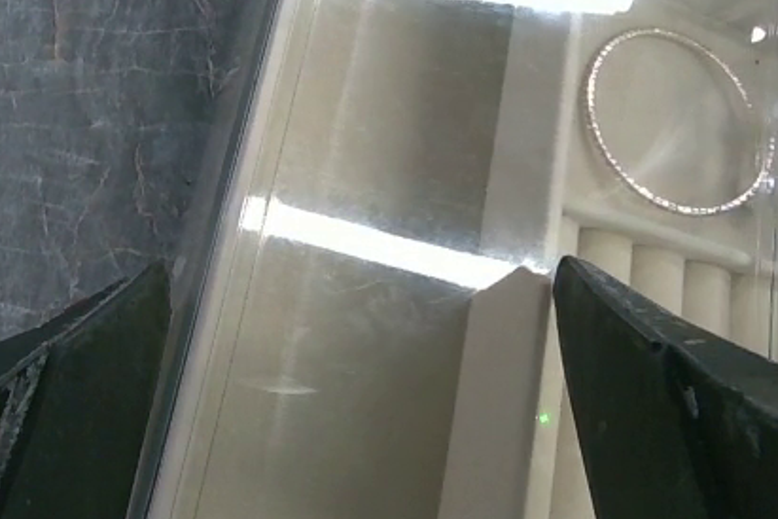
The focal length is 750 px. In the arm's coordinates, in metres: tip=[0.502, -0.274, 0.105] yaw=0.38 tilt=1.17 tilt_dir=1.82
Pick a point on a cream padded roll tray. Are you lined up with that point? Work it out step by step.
Cream padded roll tray: pixel (371, 478)
Where the gripper would land if lowered straight down: (341, 290)
Error right in the image ≈ 0.007 m
Error up in the image ≈ -0.039 m
Image right, in the arm's axes = (cos(yaw), sin(yaw)) = (cos(0.38), sin(0.38)) = (0.929, 0.371)
Image up, in the arm's axes = (-sin(yaw), cos(yaw)) = (-0.371, 0.929)
Move = error right * image right + error up * image up = 0.007 * (0.929, 0.371) + (-0.039) * (-0.371, 0.929) = (0.021, -0.034) m
New position = tip + move = (0.502, -0.274) + (0.021, -0.034) = (0.523, -0.308) m
Length of the move = sqrt(0.021^2 + (-0.034)^2) = 0.040 m
Lined up (within 0.02 m)? 0.040 >= 0.02, so no
